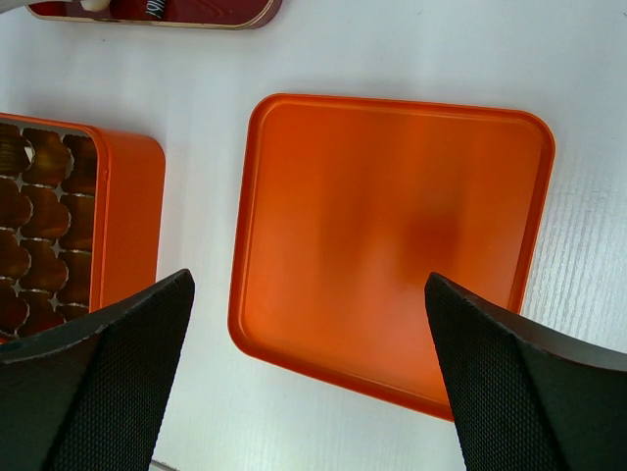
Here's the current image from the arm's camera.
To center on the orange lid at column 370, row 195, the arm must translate right.
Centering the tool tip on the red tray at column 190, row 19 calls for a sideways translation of 89 millimeters to the left.
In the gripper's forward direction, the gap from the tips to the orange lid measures 95 millimeters.
